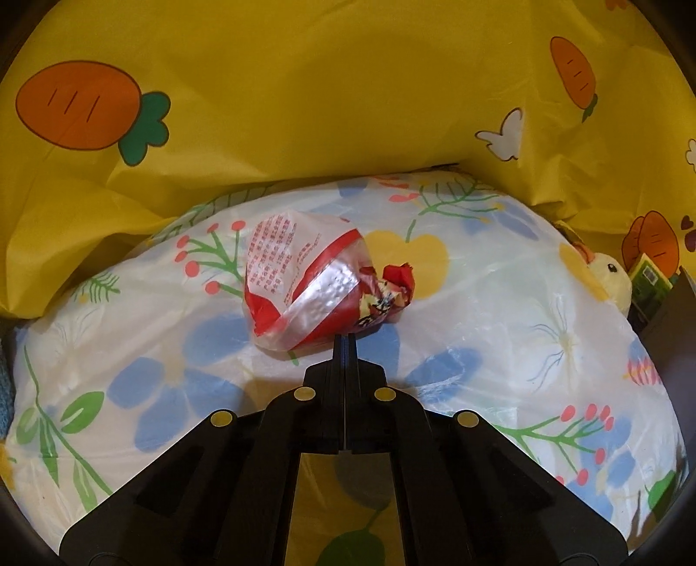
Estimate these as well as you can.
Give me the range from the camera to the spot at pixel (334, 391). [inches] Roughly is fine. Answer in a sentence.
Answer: The spot at pixel (334, 391) lies at roughly 3 in from the camera.
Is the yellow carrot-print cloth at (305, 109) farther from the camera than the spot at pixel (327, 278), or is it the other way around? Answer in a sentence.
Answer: In this photo, of the yellow carrot-print cloth at (305, 109) and the spot at pixel (327, 278), the more distant one is the yellow carrot-print cloth at (305, 109).
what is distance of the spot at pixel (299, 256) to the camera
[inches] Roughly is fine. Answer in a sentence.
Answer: In this image, the depth of the spot at pixel (299, 256) is roughly 5 in.
